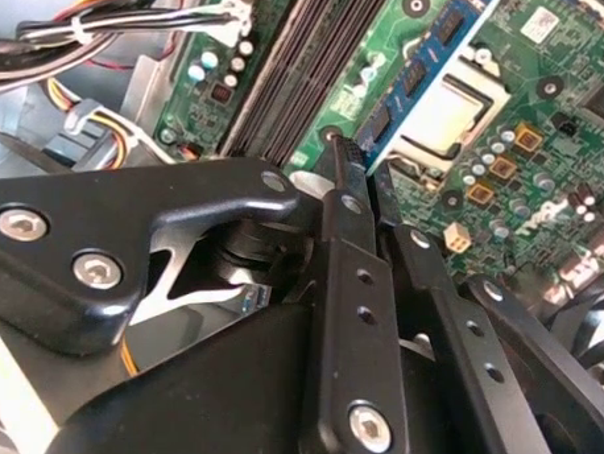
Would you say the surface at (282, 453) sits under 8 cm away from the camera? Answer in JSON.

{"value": true}

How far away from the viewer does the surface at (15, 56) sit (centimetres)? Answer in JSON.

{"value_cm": 18.9}

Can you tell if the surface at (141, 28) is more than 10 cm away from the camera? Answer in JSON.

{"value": true}

